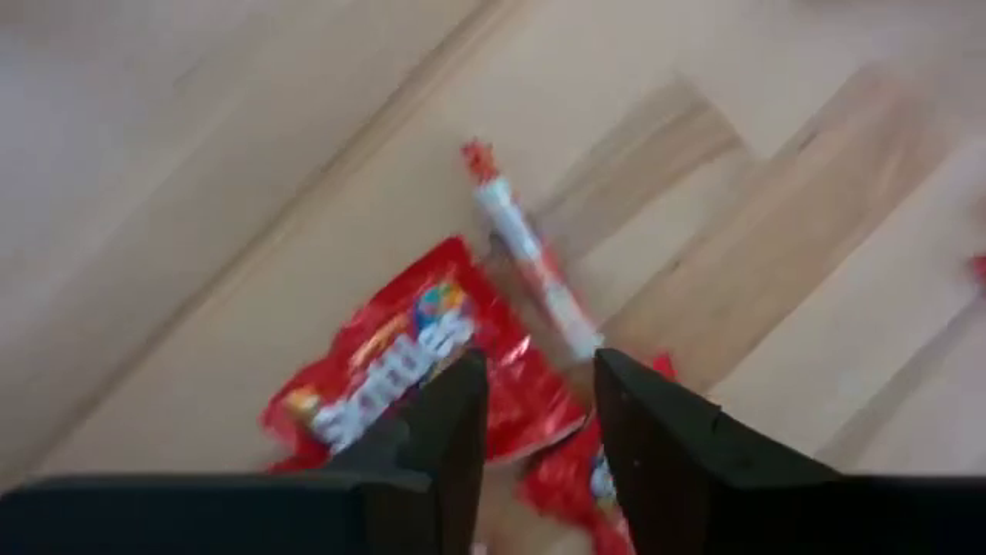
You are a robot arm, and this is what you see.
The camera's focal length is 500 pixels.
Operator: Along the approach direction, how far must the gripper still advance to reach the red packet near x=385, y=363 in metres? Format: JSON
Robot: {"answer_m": 0.038}
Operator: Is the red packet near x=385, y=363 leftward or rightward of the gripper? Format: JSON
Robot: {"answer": "left"}
